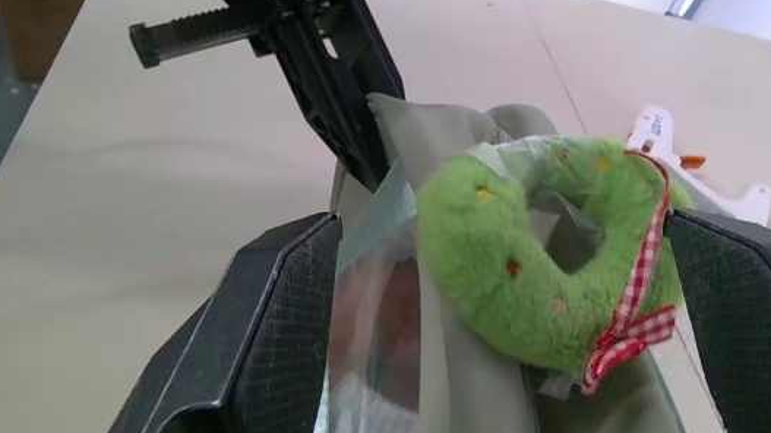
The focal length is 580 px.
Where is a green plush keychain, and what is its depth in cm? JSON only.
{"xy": [584, 321], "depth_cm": 12.1}
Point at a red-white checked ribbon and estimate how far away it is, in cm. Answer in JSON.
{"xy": [632, 331], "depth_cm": 12.0}
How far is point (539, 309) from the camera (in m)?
0.120
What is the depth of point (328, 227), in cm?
9.8
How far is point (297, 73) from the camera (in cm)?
20.4
